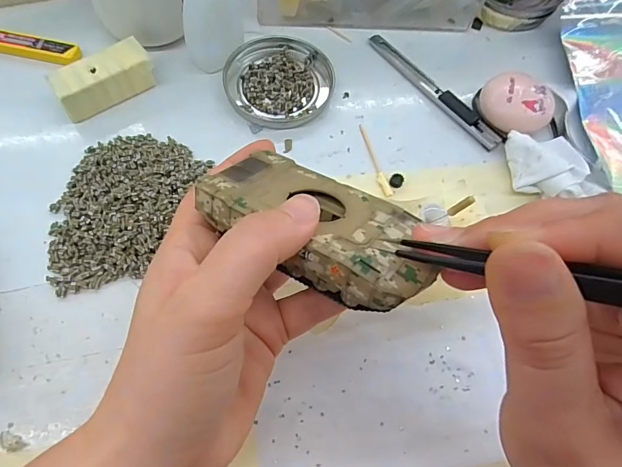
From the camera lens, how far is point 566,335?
105mm

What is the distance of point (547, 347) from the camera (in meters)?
0.11

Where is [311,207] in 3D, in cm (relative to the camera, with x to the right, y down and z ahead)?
(0.0, -0.9, 14.6)

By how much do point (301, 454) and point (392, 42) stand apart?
29.7cm

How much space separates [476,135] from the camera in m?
0.30

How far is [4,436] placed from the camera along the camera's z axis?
0.19 m

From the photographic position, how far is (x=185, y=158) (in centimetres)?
26.3

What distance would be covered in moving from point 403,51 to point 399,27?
1.26 inches

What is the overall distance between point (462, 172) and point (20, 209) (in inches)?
11.47

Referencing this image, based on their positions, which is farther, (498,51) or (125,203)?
(498,51)

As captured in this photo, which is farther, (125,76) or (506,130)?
(506,130)

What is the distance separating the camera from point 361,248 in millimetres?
147

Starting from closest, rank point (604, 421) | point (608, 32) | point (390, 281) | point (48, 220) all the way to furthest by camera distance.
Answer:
point (604, 421)
point (390, 281)
point (48, 220)
point (608, 32)

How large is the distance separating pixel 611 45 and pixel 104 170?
0.37 m

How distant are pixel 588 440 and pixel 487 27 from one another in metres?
0.34

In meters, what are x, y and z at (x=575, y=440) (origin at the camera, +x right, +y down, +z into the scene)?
(0.068, 0.054, 0.111)

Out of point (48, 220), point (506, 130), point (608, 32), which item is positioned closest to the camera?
point (48, 220)

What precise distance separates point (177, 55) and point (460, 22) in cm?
23.1

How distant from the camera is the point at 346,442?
0.21 metres

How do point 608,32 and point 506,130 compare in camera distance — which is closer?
point 506,130

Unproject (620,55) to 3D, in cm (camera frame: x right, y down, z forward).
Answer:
(22.1, -12.8, 31.4)

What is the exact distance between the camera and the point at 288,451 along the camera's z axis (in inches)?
8.13

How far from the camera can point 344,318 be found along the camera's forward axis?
23.8cm
